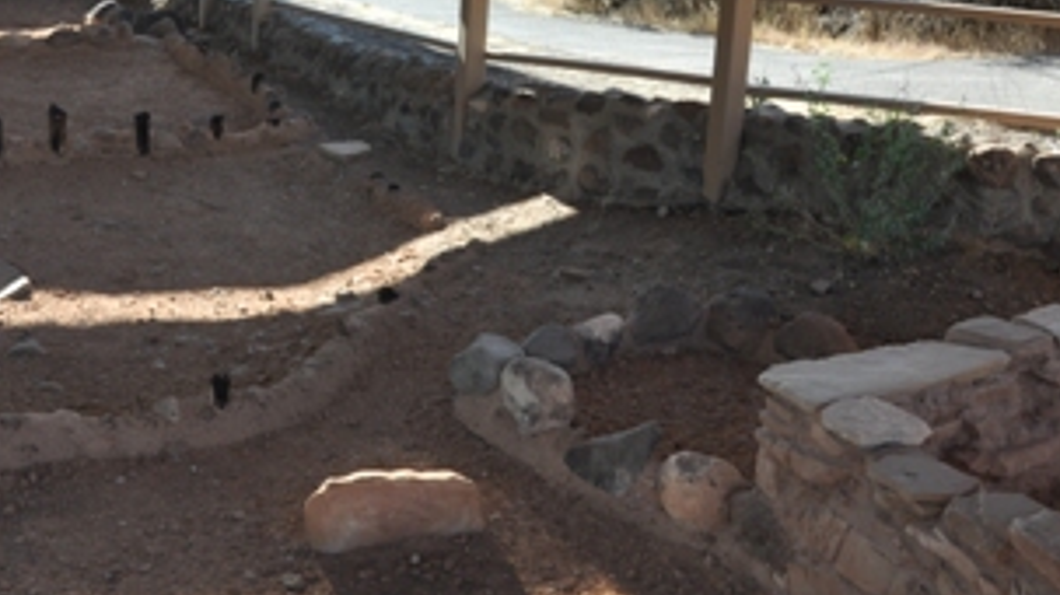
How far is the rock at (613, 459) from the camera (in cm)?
482.4
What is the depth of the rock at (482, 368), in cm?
539.1
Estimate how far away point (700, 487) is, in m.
4.531
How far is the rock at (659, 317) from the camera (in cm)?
555.5
